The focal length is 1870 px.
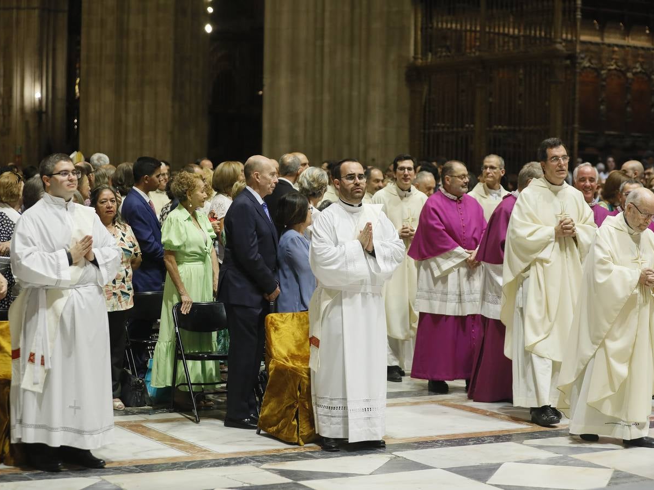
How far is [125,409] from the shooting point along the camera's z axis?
13549 mm

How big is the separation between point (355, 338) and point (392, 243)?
713mm

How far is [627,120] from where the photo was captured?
96.4 ft

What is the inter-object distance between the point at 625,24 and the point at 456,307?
16439 mm

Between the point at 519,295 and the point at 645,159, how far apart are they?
1252 centimetres

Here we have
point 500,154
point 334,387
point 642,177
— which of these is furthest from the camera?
point 500,154

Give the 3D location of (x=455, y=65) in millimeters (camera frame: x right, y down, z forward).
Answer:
(1843, -2579, 26860)

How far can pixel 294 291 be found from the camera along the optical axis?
12971 mm

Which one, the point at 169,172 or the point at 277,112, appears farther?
the point at 277,112

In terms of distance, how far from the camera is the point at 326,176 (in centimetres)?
1513

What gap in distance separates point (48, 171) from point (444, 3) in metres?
17.6

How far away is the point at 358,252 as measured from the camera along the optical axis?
1135 cm

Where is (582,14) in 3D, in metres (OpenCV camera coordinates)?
(4.15, -3.75, 30.43)

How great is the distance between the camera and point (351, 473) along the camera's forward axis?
33.8 feet

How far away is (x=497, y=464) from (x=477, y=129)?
15940mm

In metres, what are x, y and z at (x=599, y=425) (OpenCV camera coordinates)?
(1.71, 1.13, 11.74)

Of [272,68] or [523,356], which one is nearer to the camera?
[523,356]

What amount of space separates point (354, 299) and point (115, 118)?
77.4ft

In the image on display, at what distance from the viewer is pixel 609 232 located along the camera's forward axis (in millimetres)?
11714

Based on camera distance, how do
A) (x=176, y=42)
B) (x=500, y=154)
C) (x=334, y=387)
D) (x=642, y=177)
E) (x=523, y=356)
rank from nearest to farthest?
1. (x=334, y=387)
2. (x=523, y=356)
3. (x=642, y=177)
4. (x=500, y=154)
5. (x=176, y=42)

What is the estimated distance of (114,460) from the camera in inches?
423

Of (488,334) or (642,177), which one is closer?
(488,334)

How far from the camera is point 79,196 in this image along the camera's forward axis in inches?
503
